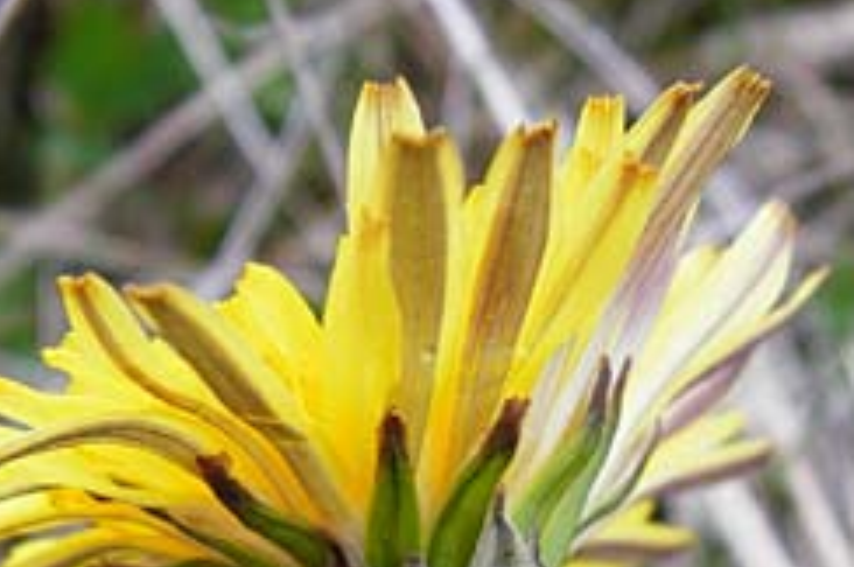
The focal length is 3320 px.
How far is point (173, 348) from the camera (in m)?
0.10
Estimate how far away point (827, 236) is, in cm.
19.8
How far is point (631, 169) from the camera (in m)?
0.10
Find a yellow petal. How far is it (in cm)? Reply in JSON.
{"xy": [498, 281], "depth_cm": 10.4}
